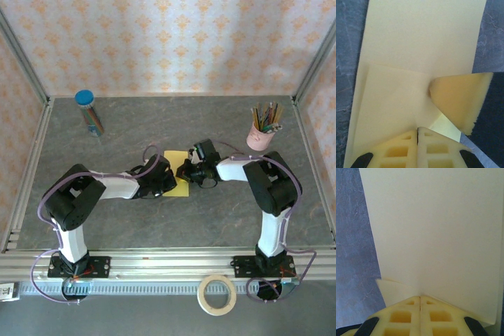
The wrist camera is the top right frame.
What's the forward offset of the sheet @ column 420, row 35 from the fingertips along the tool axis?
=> Approx. 24 mm.
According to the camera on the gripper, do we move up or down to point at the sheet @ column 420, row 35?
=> Up.
